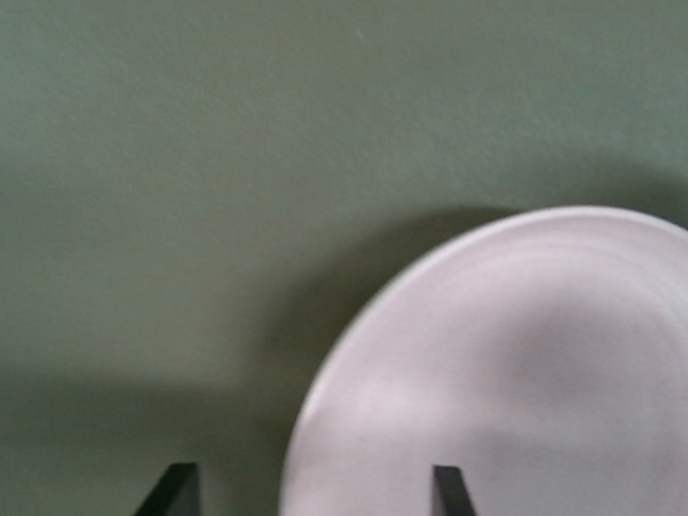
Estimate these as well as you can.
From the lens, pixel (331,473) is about 201 millimeters away.
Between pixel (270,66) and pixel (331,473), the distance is 137 millimeters.
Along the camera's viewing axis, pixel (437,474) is 149 millimeters out.
